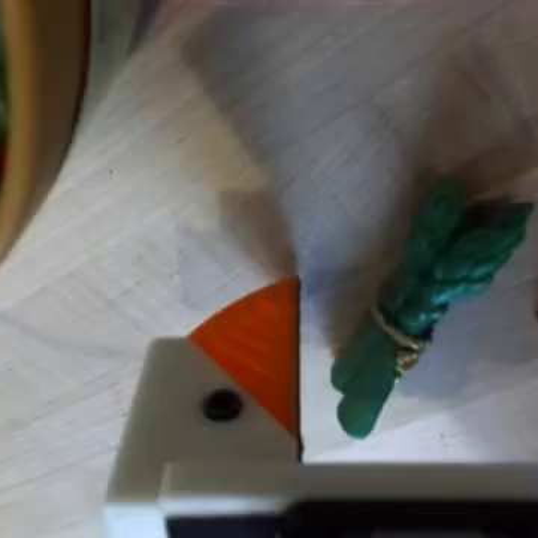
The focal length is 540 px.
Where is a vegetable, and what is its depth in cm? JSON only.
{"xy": [420, 299], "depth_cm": 17.5}
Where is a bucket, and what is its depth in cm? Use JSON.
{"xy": [30, 165], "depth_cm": 7.0}
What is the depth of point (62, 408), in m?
0.243
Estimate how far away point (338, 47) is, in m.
0.151
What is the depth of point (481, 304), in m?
0.202
